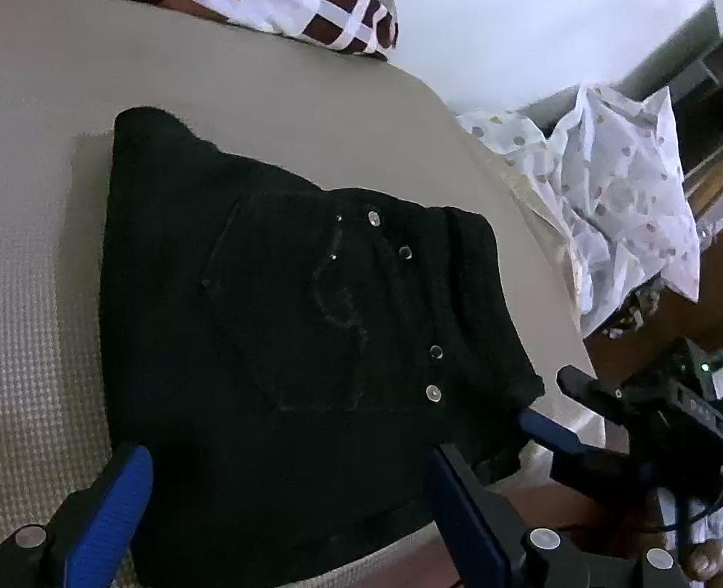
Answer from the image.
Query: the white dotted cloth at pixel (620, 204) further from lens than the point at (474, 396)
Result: Yes
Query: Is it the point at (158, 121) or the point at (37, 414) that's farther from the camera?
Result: The point at (158, 121)
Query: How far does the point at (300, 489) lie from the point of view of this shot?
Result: 16.4 cm
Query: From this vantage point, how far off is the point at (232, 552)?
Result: 13.6 cm
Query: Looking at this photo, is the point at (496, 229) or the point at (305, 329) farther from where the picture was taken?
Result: The point at (496, 229)
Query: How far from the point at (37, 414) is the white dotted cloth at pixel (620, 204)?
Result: 119.4 cm
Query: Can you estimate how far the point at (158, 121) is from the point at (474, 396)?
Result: 25.3 cm
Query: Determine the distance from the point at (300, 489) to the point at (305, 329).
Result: 7.5 cm
